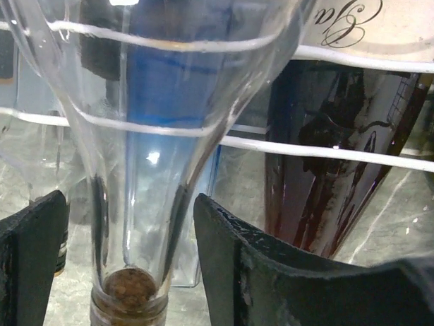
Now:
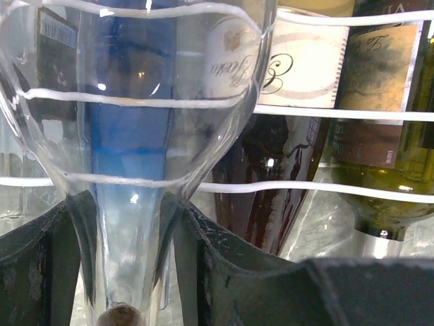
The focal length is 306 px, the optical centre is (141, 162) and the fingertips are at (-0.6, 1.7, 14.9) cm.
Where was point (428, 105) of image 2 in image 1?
out of view
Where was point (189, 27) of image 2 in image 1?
out of view
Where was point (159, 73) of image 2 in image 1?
[203, 11]
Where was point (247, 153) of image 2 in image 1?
[308, 125]
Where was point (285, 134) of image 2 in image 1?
[360, 100]
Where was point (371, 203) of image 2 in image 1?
out of view
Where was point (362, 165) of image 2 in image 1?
out of view
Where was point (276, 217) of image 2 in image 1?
[335, 205]
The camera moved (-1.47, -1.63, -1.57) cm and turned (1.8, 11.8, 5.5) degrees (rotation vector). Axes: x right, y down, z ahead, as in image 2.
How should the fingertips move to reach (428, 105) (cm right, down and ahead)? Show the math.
In image 1: out of view, so can't triangulate
Depth ≈ 17.3 cm
Right of the camera ≈ 16.4 cm
Down from the camera ≈ -3.3 cm
From the fingertips = (right, down, depth) - fingertips = (16.4, -3.3, 17.3) - (-0.6, 1.7, 14.9) = (17.0, -5.0, 2.4) cm
Would closing now pinch that exact spot? no
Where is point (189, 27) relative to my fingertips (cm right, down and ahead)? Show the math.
In image 1: out of view, so can't triangulate
Depth ≈ 13.7 cm
Right of the camera = (x - centre x) * depth / focal length = (189 - 141) * 13.7 / 306 = 2.1 cm
Down from the camera = (y - centre y) * depth / focal length = (27 - 162) * 13.7 / 306 = -6.0 cm
From the fingertips = (right, down, depth) - fingertips = (2.1, -6.0, 13.7) - (-0.6, 1.7, 14.9) = (2.7, -7.7, -1.2) cm
Would closing now pinch that exact spot? no
